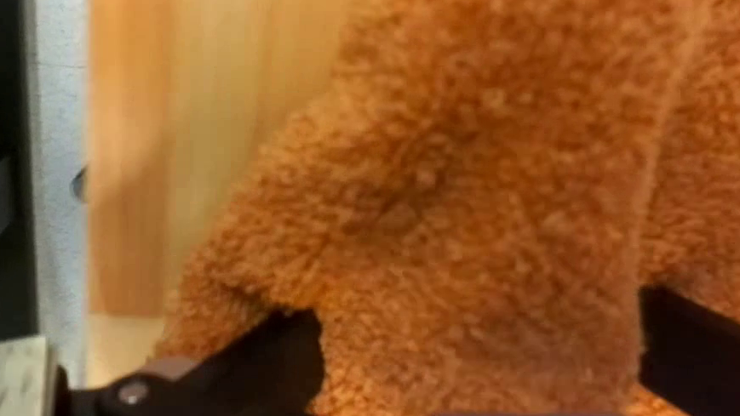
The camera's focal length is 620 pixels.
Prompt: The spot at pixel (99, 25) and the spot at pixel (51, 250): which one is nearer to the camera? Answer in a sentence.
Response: The spot at pixel (99, 25) is in front.

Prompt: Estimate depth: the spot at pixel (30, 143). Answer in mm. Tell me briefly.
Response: About 687 millimeters from the camera.

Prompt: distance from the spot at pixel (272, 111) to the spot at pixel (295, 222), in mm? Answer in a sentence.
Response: I'd say 23 millimeters.

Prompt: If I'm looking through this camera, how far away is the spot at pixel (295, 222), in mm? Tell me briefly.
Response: 116 millimeters from the camera.

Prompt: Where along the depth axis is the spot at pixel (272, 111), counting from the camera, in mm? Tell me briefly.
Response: 123 millimeters, roughly.

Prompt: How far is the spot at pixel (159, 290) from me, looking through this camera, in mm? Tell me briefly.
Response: 138 millimeters or so.

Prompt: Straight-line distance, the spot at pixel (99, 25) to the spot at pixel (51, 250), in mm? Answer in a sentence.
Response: I get 749 millimeters.

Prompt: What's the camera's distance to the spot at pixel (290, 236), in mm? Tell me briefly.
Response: Looks like 117 millimeters.

